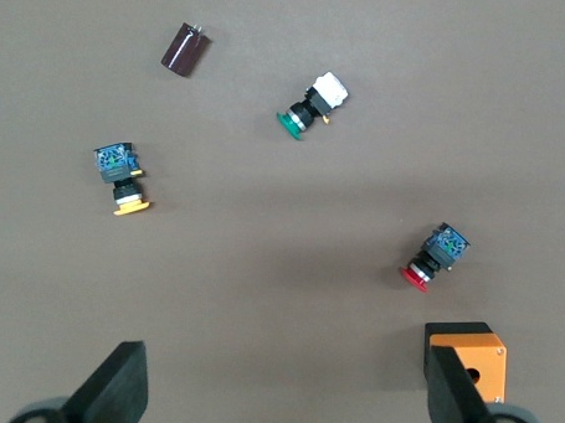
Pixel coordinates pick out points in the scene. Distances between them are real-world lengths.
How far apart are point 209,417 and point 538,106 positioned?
55.0cm

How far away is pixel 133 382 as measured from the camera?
14.9cm

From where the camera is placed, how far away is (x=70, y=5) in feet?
1.765

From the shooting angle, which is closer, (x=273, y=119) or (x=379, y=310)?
(x=273, y=119)

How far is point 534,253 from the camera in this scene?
0.549 metres

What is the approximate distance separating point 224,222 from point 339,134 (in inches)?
6.70

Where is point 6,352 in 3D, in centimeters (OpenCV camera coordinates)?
(-34.1, 17.5, 63.7)

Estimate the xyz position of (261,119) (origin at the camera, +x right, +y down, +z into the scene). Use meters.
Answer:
(-0.023, -0.105, 0.546)

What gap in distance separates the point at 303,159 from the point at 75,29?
0.294 m

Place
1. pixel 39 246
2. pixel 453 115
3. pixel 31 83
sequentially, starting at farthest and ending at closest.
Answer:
pixel 39 246, pixel 31 83, pixel 453 115

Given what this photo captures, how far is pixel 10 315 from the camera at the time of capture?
0.626 metres

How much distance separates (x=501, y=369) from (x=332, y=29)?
419mm

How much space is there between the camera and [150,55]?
542mm

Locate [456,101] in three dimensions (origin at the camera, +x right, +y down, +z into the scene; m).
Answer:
(0.196, -0.125, 0.520)

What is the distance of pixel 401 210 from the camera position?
0.553 metres

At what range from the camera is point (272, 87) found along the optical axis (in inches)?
21.13

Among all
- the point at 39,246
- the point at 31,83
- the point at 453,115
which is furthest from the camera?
the point at 39,246

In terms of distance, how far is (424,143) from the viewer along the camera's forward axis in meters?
0.534

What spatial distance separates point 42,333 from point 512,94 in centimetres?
63.0

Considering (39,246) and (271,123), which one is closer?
(271,123)

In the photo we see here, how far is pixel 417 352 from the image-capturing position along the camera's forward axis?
1.934 feet

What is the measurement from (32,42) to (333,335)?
0.486 meters
